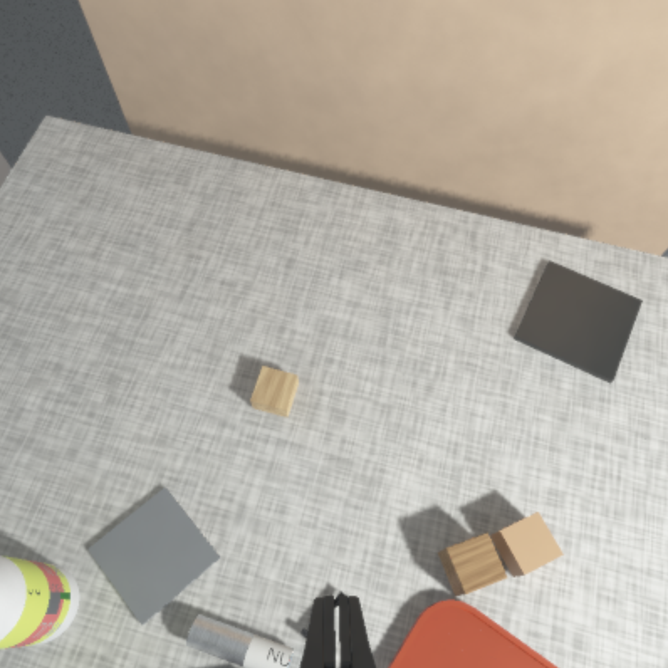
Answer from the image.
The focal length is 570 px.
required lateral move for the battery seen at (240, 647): Left.
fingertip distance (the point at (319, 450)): 13.0 inches.
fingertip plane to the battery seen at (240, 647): 8.5 inches.
